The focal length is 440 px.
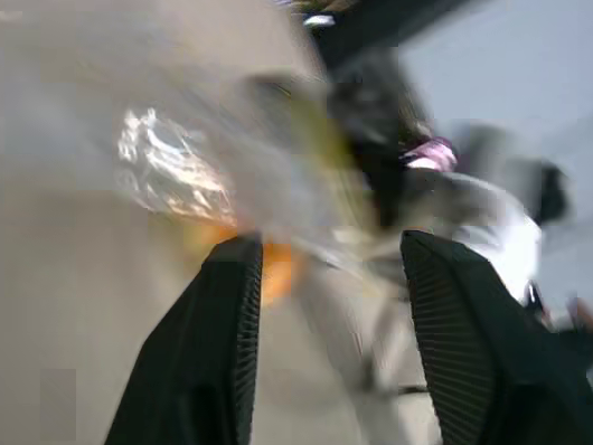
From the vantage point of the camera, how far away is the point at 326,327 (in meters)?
0.281

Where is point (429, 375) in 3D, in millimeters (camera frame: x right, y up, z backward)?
(26, -30, -86)

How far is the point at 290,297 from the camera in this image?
251 mm

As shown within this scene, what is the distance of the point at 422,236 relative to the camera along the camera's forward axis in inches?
3.74

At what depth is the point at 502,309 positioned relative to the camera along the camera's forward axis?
0.221 ft

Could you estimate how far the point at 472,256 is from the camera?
0.271ft

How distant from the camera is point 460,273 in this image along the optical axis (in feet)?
0.247

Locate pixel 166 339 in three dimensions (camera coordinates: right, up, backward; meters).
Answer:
(-0.020, -0.018, -0.066)

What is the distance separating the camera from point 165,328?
68 millimetres

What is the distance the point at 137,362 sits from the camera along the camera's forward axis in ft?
0.214

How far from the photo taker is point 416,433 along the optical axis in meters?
0.348
